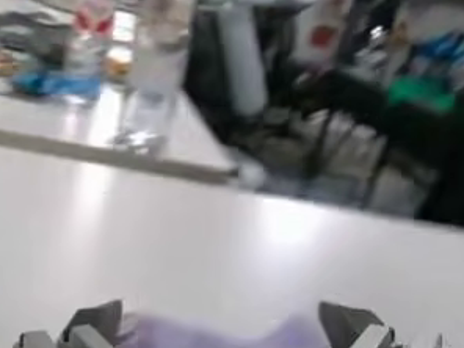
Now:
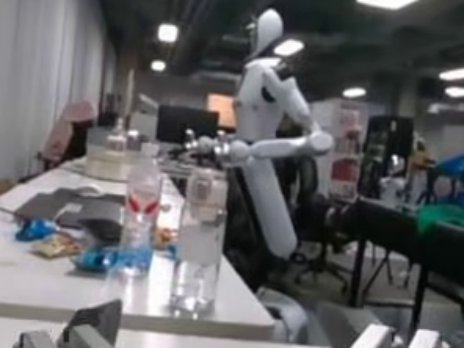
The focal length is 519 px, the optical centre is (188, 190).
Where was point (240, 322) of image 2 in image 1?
[195, 161]
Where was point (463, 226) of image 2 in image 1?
[431, 104]
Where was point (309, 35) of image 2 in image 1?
out of view
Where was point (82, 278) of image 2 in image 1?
[17, 100]
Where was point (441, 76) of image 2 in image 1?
out of view
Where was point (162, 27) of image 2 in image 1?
out of view
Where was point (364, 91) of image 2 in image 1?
out of view
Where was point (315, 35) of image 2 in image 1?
out of view
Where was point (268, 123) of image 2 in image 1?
out of view
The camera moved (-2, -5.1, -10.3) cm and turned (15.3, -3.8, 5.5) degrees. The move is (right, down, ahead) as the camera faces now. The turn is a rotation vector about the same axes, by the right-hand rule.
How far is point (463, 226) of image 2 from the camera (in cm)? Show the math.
Match in image 1: (431, 104)
Lens distortion: small
Corrected for the turn = (431, 104) rotated by (-15.3, 3.8, -5.5) degrees = (468, 218)
Disparity in y = 218 - 226 = -8 px, too small to triangulate
Estimated depth ≈ 245.1 cm
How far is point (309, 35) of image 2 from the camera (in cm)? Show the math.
Match in image 1: out of view, so can't triangulate
Estimated depth ≈ 807.4 cm
